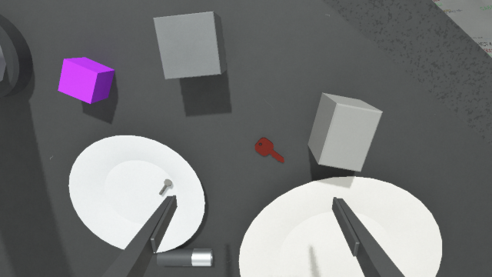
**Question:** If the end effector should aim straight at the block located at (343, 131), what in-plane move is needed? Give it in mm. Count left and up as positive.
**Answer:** -79, 10

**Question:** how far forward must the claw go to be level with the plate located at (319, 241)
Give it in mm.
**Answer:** 142

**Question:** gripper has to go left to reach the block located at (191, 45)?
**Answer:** Yes.

